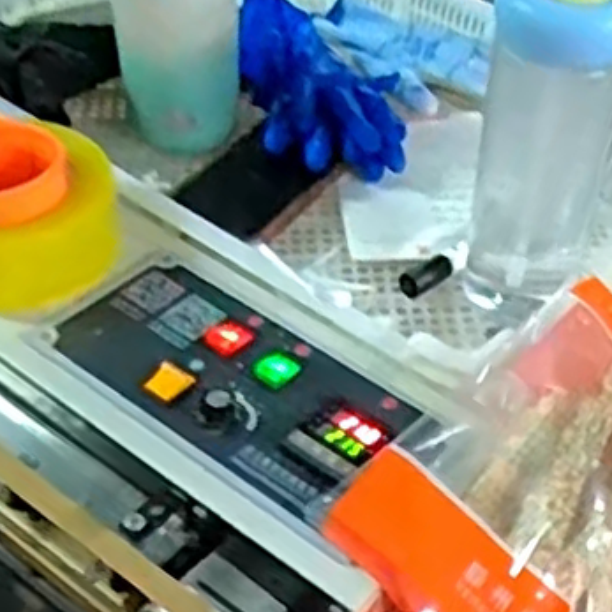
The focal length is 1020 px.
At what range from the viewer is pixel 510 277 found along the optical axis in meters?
0.642

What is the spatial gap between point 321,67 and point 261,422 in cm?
34.7

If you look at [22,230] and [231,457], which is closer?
[231,457]

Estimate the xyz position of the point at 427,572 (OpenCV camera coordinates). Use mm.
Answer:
(57, 126, 471)

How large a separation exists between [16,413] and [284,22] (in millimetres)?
402

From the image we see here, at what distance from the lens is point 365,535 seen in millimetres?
483

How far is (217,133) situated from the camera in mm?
784

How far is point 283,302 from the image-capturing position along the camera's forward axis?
0.607 meters

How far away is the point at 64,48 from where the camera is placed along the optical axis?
725 mm

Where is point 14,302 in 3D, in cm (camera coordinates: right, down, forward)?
(-16.8, -0.1, 61.5)

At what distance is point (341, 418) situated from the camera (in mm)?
532

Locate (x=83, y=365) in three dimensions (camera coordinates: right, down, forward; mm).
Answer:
(-119, 33, 560)

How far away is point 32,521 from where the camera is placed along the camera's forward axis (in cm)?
54.7

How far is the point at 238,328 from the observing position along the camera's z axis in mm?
592

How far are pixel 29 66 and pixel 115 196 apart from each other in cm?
14.6

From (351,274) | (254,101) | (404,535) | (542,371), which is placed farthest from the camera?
(254,101)

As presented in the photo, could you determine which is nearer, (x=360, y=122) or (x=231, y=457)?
(x=231, y=457)

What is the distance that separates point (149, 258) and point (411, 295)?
6.56 inches

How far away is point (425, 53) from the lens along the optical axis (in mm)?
854

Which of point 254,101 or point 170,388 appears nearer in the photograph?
point 170,388

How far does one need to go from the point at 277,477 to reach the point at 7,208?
22.6 centimetres

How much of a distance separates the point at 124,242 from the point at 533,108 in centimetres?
25.7

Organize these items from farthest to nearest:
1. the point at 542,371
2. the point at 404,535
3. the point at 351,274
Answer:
1. the point at 351,274
2. the point at 542,371
3. the point at 404,535
